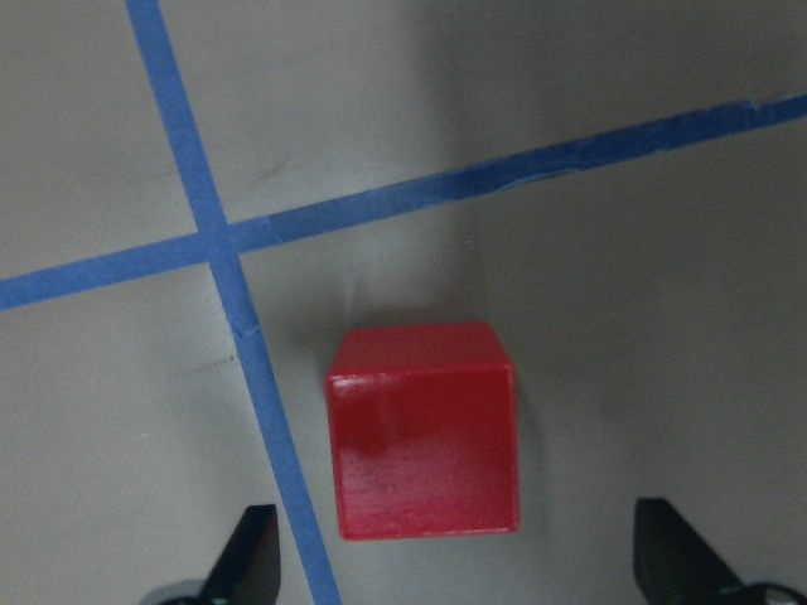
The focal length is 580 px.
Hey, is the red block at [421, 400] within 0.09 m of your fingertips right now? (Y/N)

Y.

